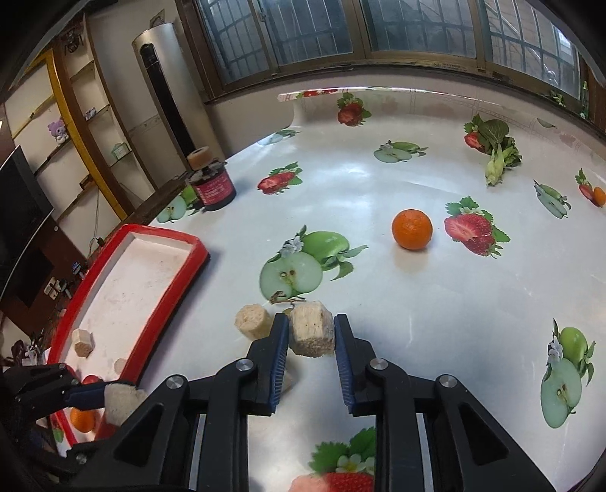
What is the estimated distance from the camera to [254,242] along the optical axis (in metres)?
0.252

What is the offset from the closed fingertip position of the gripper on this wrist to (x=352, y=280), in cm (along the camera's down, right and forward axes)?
(-2.0, 3.5, 6.1)

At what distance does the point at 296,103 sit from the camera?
46.1cm

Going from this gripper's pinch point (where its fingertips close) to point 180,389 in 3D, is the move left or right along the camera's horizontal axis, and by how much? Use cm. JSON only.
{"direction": "left", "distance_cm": 4.4}

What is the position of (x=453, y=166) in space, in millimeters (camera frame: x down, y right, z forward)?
(-138, 211, 274)

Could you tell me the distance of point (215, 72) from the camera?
1.371 m

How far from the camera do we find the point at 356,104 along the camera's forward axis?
40.3 centimetres

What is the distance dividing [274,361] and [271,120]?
1740mm

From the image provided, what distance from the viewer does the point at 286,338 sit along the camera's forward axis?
0.354 feet

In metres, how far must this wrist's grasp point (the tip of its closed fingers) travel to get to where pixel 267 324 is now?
0.041

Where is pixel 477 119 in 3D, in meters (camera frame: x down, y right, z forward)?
(-0.263, 0.314, 0.290)

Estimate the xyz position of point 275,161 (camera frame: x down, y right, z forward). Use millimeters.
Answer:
(-176, -60, 388)

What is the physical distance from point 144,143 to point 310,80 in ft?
4.920

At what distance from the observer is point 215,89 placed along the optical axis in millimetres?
1468

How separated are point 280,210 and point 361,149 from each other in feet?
0.618

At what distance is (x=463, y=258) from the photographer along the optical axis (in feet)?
0.575

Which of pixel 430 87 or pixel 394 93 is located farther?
pixel 430 87

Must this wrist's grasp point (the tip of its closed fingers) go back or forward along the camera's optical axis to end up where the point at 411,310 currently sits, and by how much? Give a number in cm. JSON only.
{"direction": "forward", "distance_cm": 3.0}

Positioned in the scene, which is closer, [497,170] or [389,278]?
[389,278]

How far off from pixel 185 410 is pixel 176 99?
1.947 metres

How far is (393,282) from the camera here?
0.586ft

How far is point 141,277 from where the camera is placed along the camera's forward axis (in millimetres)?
245

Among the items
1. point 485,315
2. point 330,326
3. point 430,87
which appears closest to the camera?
point 330,326

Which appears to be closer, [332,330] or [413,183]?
[332,330]

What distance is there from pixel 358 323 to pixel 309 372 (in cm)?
5.0

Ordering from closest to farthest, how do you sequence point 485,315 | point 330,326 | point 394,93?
1. point 330,326
2. point 485,315
3. point 394,93

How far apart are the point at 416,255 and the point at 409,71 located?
112.7 cm
